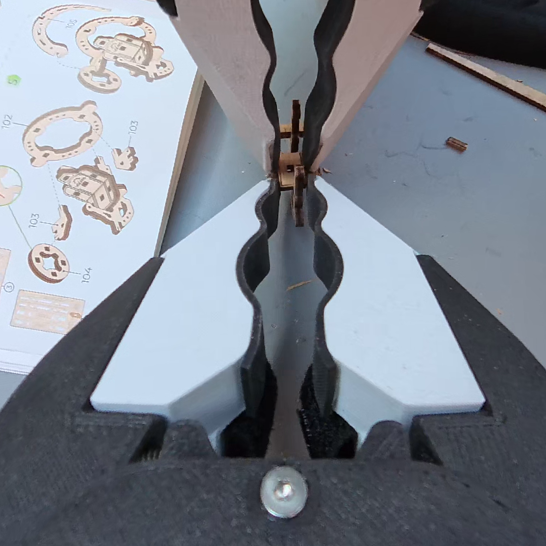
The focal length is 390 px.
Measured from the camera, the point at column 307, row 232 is 16 cm away.
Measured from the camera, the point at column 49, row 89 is 15 cm away.
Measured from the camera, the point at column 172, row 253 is 10 cm away.
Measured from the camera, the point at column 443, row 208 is 17 cm away.
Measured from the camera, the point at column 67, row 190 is 15 cm away.
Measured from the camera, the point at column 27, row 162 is 15 cm away.
